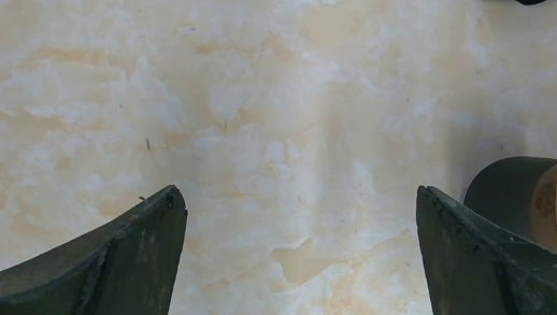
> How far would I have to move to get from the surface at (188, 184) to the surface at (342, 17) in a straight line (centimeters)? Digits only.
17.2
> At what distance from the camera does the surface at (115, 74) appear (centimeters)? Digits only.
34.0
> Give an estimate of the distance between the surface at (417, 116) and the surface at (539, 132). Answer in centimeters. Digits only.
9.8
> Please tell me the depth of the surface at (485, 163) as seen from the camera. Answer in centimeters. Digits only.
34.6
